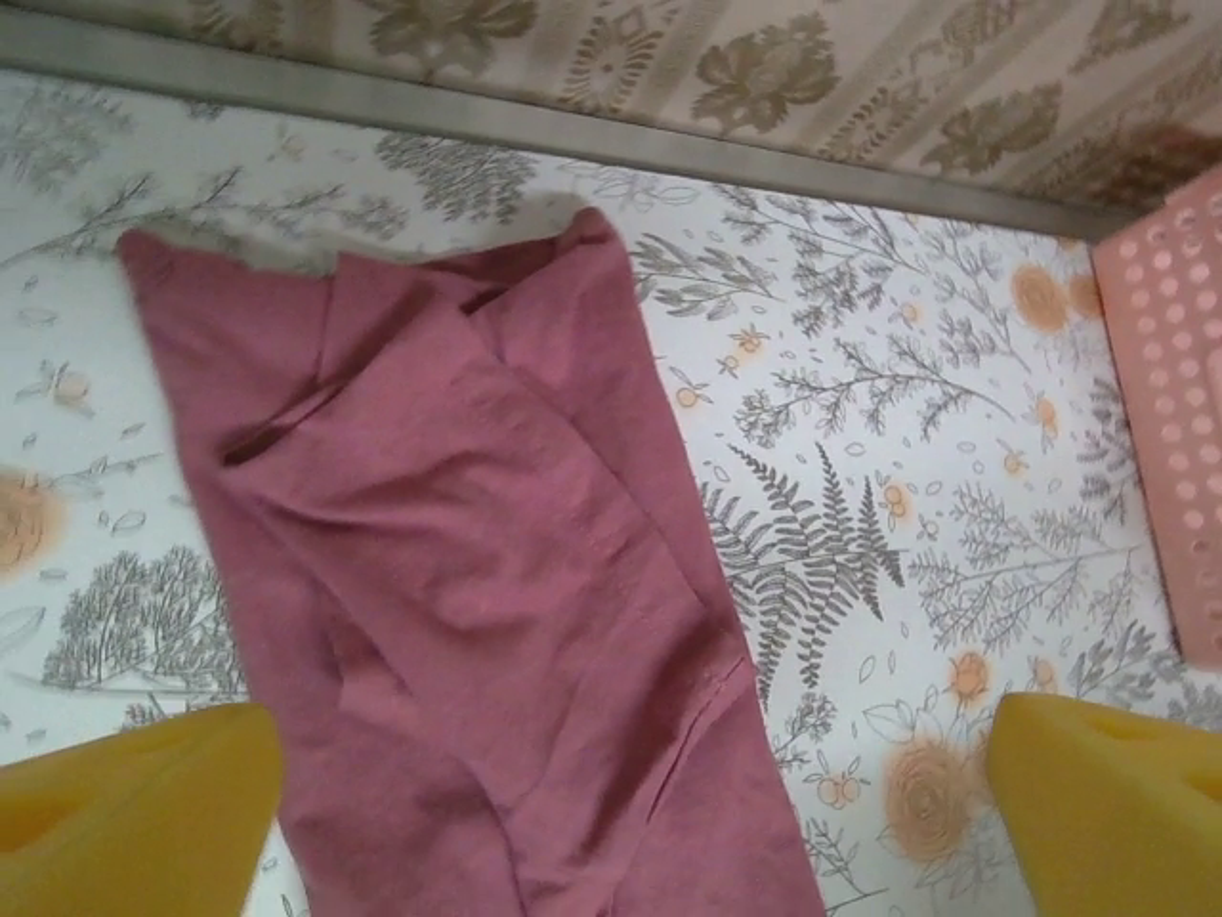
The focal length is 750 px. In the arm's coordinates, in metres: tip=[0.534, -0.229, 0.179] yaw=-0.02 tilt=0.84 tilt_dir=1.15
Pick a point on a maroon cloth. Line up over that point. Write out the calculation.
Maroon cloth: at (489, 635)
Spot straight below the gripper: (436, 709)
Error right in the picture ≈ 0.014 m
Error up in the picture ≈ 0.021 m
Picture right, in the arm's axes = (cos(yaw), sin(yaw)) = (cos(-0.02), sin(-0.02)) = (1.000, -0.020)
Picture up, in the arm's axes = (-sin(yaw), cos(yaw)) = (0.020, 1.000)
Move = error right · picture right + error up · picture up = 0.014 · (1.000, -0.020) + 0.021 · (0.020, 1.000) = (0.014, 0.021) m
Target = tip + move = (0.534, -0.229) + (0.014, 0.021) = (0.548, -0.208) m
Length of the move = √(0.014² + 0.021²) = 0.025 m
Lined up before moving (within 0.02 m)? 0.025 ≥ 0.02, so no
